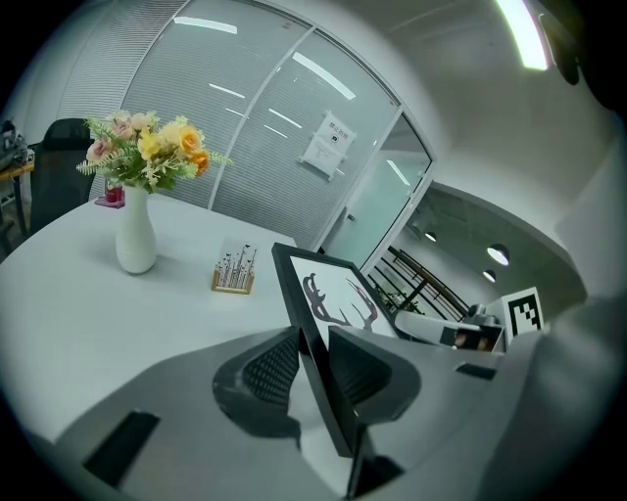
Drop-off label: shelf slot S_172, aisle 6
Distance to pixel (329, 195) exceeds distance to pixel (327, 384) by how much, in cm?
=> 127.2
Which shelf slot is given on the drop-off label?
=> The label gives shelf slot S_172.
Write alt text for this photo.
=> A robot gripper holds a framed picture at a white table with a vase of flowers in an office.
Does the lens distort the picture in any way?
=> Yes, it's a wide fisheye-style view with curved lines and dark corners.
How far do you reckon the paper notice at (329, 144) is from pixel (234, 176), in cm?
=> 82.8
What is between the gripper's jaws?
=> A black picture frame
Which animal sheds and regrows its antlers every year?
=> A deer
